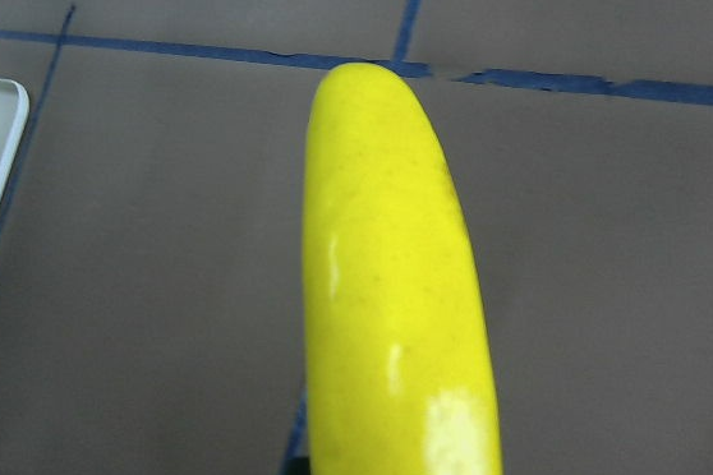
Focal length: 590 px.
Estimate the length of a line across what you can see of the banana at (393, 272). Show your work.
True size ≈ 3.7 cm
Edge pixels: (303, 276), (474, 270)
Size in the image = √((474 - 303)² + (276 - 270)²) = 171 px
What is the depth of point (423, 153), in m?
0.142
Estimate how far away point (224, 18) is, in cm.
48.5
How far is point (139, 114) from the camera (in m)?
0.517
